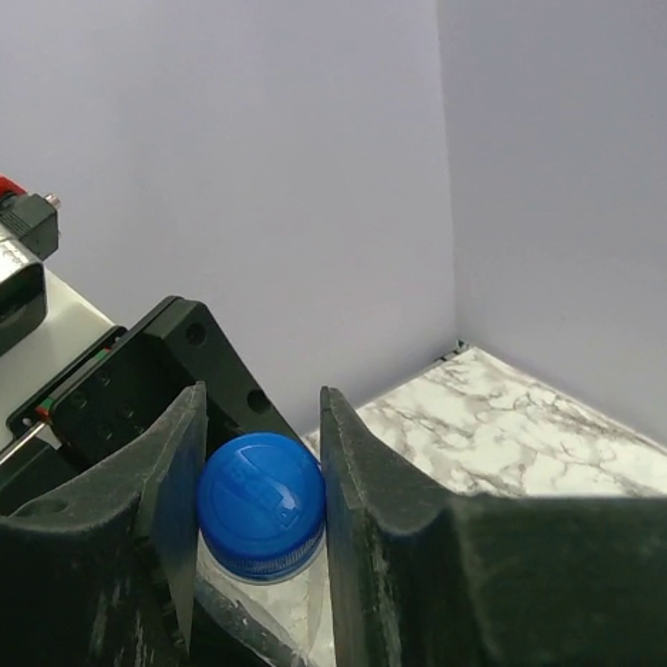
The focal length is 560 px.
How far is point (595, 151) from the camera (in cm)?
66.5
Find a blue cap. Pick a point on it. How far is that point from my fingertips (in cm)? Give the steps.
Where the fingertips would meet: pixel (269, 403), depth ≈ 14.9 cm
Blue cap: pixel (260, 507), depth ≈ 11.8 cm
Forward = object depth - fingertip depth = 11.8 - 14.9 = -3.1 cm
Right of the fingertips ≈ -0.1 cm
Down from the fingertips ≈ 1.8 cm
Distance = sqrt(forward^2 + right^2 + down^2) = sqrt((-3.1)^2 + (-0.1)^2 + 1.8^2) = 3.6 cm
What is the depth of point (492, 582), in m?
0.036
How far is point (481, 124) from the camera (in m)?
0.795
